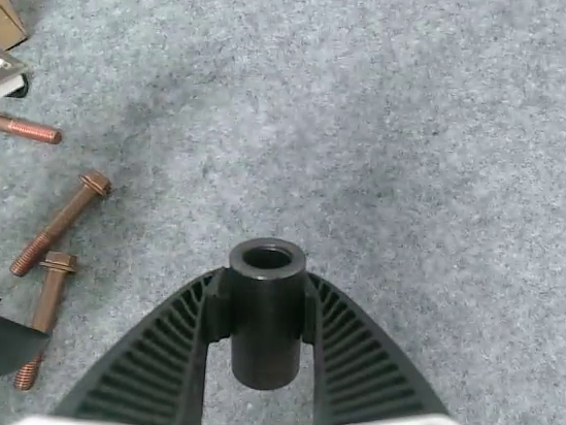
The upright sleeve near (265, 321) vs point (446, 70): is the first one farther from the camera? No
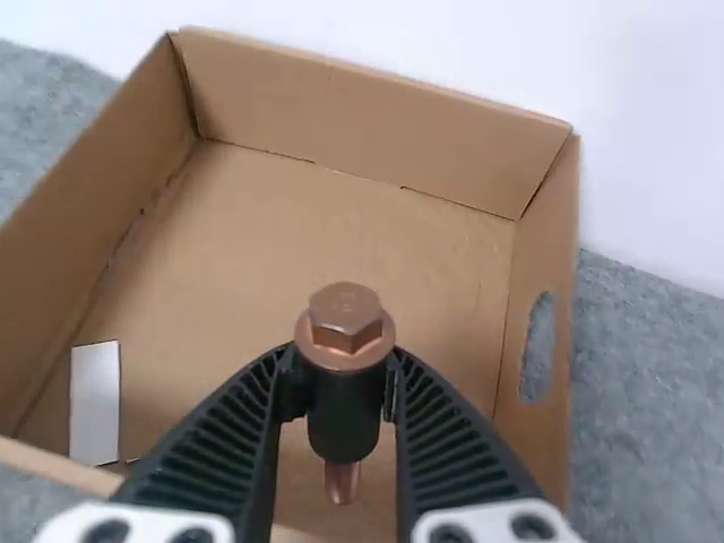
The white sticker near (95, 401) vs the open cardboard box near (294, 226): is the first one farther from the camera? No
